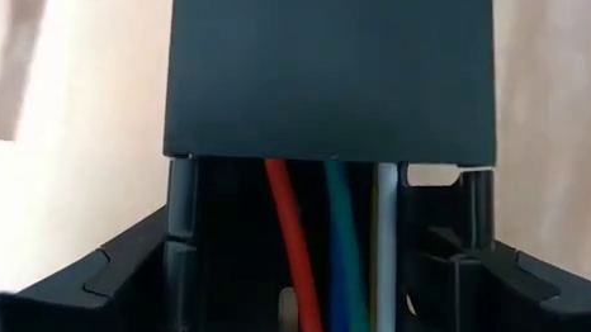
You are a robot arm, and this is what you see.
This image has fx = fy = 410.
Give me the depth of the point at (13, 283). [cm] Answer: roughly 11.1 centimeters
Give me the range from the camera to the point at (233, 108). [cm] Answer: roughly 7.0 centimeters
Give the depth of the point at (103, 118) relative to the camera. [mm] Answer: roughly 116 millimeters
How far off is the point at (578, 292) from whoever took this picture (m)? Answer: roughly 0.065 meters
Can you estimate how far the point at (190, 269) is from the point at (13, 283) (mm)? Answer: roughly 73 millimeters
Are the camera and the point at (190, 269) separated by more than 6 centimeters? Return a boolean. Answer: true
